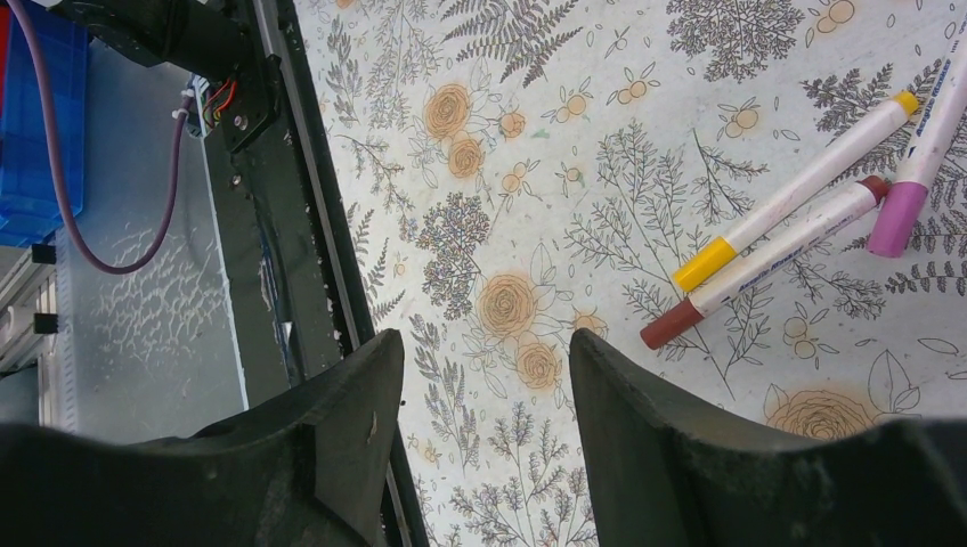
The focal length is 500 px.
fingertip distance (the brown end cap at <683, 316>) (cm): 13.4
